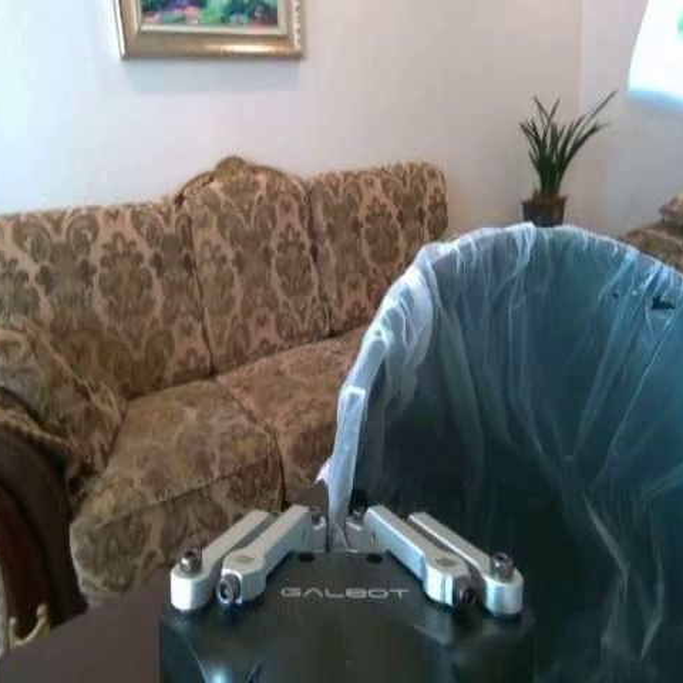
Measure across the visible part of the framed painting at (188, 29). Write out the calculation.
True size ≈ 80.9 cm
Opposite edges: (118, 29), (300, 29)
Size in the image = 300 − 118 = 182 px
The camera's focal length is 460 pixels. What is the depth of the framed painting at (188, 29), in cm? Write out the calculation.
Distance from the camera = focal length × true size / size in the image = 460 × 80.9 / 182 = 204.5 cm
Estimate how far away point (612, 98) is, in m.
3.039
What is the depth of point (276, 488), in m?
1.272
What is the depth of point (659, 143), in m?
2.855
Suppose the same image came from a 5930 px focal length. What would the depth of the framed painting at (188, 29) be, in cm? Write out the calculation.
Distance from the camera = focal length × true size / size in the image = 5930 × 80.9 / 182 = 2635.9 cm
